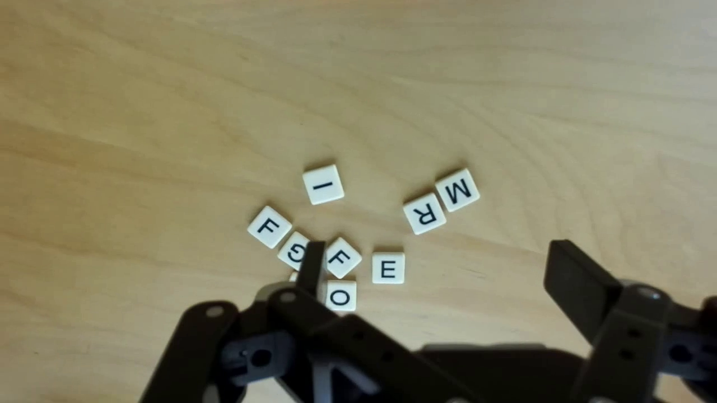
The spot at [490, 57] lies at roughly 20 centimeters from the camera.
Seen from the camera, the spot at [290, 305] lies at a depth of 11 centimeters.
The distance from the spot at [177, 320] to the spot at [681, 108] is 30 centimeters.
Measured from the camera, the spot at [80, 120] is 22 centimeters away.
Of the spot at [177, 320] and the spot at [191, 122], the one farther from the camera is the spot at [177, 320].
